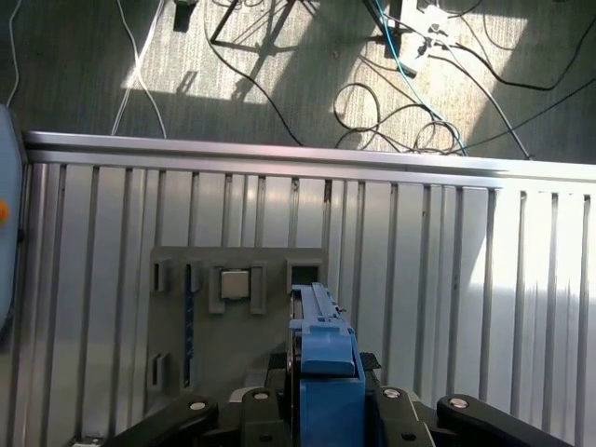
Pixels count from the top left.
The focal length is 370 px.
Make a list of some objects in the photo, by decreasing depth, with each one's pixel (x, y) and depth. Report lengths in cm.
- white cable: [139, 58], 130.1 cm
- silver metal block: [235, 284], 42.1 cm

